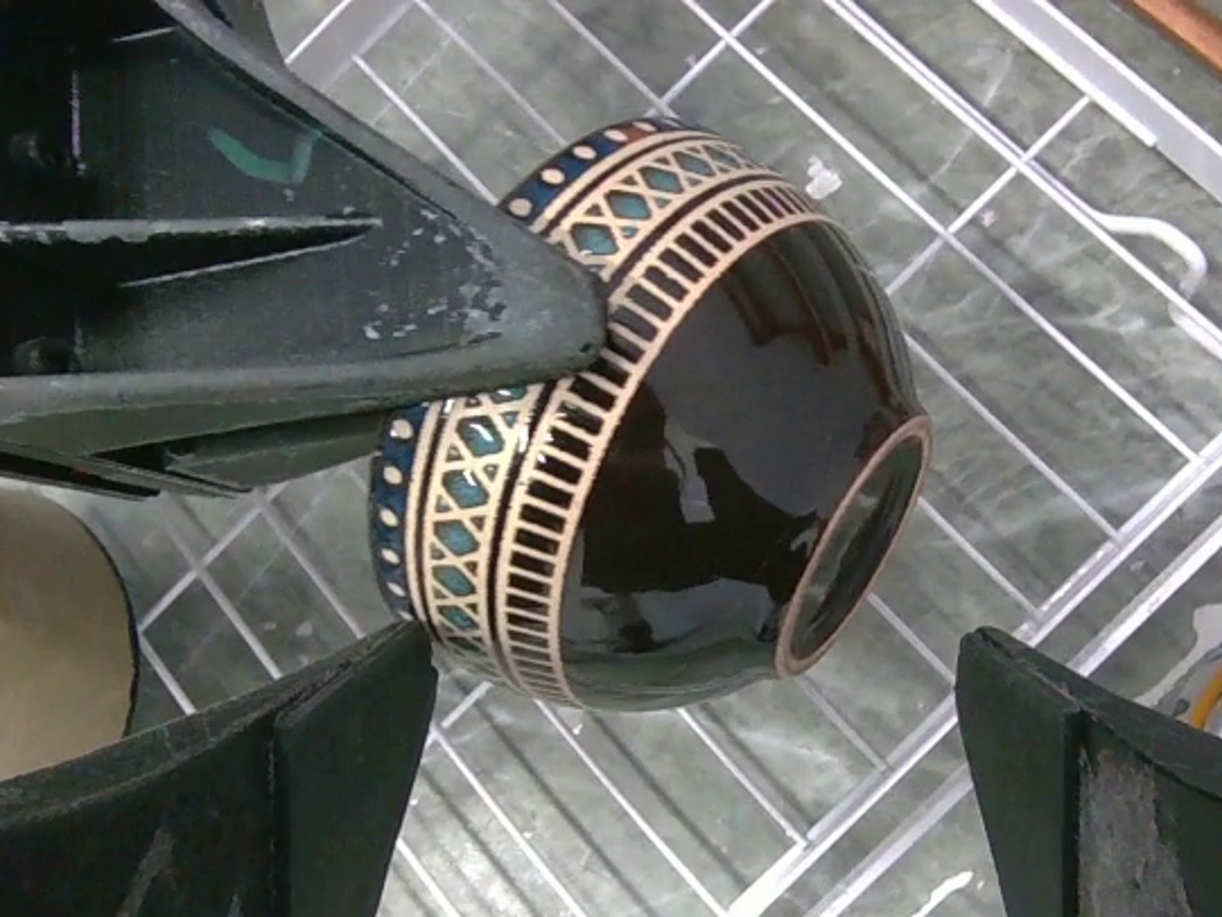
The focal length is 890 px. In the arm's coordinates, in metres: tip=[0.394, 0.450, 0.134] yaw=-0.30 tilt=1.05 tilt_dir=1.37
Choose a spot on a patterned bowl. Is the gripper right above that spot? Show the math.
Patterned bowl: pixel (656, 529)
Where the gripper would land: (707, 636)
Error right in the picture: about -0.003 m
Error up in the picture: about 0.014 m
Picture right, in the arm's axes = (cos(yaw), sin(yaw)) = (cos(-0.30), sin(-0.30)) = (0.955, -0.296)
Picture up, in the arm's axes = (-sin(yaw), cos(yaw)) = (0.296, 0.955)
Move = error right * picture right + error up * picture up = -0.003 * (0.955, -0.296) + 0.014 * (0.296, 0.955) = (0.001, 0.014) m
Goal = tip + move = (0.394, 0.450) + (0.001, 0.014) = (0.395, 0.464) m
Length of the move = sqrt(0.001^2 + 0.014^2) = 0.014 m
Lined up (within 0.02 m)? 0.014 < 0.02, so yes
